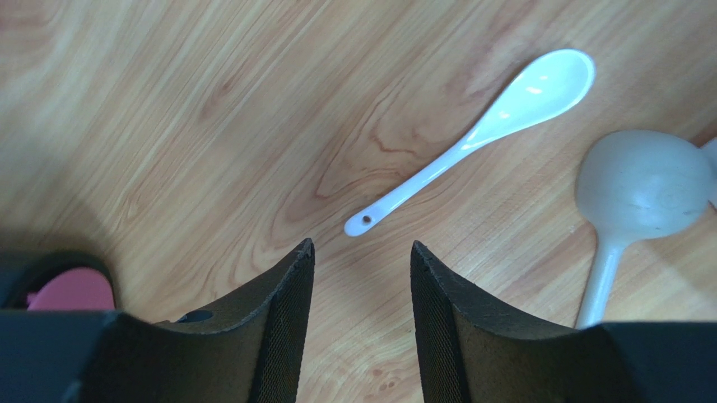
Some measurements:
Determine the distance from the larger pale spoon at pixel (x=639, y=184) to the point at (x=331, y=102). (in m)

0.133

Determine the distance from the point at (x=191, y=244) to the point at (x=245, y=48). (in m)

0.107

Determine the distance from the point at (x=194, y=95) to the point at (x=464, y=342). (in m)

0.169

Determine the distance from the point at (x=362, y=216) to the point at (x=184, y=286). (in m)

0.114

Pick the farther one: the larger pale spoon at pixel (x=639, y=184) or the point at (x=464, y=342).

larger pale spoon at pixel (x=639, y=184)

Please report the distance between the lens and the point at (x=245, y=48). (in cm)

16.8

